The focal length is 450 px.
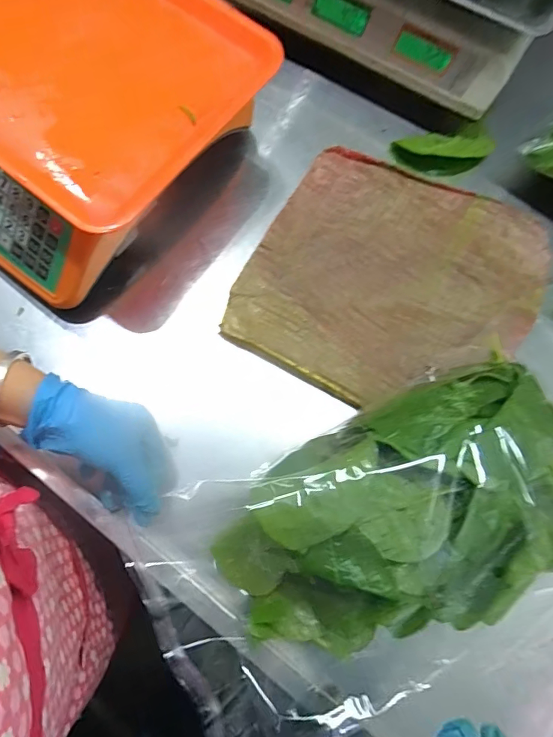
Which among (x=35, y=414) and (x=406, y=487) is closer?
(x=35, y=414)

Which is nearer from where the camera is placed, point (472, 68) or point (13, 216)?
point (13, 216)

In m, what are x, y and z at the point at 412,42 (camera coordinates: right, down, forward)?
(0.122, -0.318, 0.494)

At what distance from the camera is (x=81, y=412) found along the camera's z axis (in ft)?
0.958

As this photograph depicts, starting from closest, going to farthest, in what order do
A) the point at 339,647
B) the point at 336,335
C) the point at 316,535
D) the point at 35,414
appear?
the point at 35,414 < the point at 316,535 < the point at 339,647 < the point at 336,335

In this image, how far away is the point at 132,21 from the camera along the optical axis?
15.44 inches

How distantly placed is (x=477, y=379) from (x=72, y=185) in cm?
36.5

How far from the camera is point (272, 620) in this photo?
357 millimetres

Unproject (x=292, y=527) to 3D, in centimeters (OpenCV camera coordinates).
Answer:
(0.6, 11.5, 32.7)

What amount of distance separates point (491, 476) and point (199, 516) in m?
0.234

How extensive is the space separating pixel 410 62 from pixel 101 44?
309 mm

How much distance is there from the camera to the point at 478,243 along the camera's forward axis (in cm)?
52.0

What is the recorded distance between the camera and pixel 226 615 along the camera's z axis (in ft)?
1.205

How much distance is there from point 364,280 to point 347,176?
0.390 ft

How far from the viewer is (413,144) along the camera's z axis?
0.538 m

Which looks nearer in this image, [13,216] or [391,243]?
[13,216]

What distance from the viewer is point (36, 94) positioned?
14.39 inches

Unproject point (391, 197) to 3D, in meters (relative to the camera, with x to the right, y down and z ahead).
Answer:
(0.110, -0.178, 0.519)

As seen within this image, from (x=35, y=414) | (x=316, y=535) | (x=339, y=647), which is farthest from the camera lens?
(x=339, y=647)

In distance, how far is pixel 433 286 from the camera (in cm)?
50.0

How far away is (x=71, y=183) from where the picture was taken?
1.132ft

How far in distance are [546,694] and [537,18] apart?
0.584 m

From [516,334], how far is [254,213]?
0.928 ft
